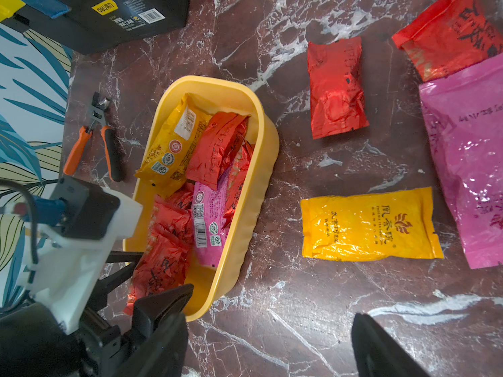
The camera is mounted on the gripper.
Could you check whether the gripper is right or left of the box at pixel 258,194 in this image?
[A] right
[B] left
[A] right
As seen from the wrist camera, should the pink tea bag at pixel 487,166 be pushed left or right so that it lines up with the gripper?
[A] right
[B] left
[B] left
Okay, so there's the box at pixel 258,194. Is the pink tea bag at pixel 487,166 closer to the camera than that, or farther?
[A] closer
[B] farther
[A] closer
